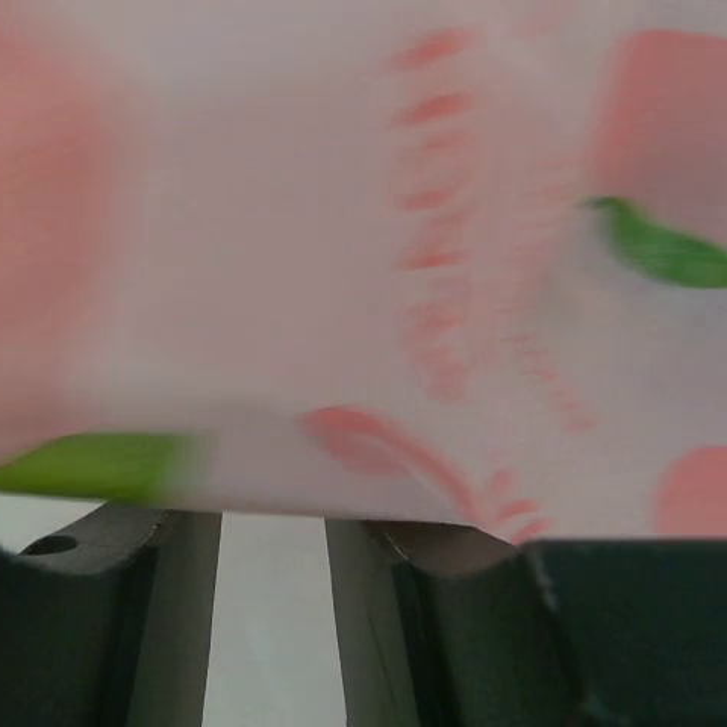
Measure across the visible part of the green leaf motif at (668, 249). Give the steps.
Actual span ≈ 1.6 cm
Endpoints: (654, 279), (678, 231)
Apparent span = √((678 - 654)² + (279 - 231)²) = 54 px
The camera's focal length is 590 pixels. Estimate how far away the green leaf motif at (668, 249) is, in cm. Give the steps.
Depth = focal length · actual span / apparent span = 590 · 1.6 / 54 = 17.5 cm
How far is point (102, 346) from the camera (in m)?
0.20
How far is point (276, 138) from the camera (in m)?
0.18
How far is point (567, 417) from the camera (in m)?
0.19
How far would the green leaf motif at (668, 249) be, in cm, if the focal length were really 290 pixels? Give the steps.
Depth = focal length · actual span / apparent span = 290 · 1.6 / 54 = 8.6 cm
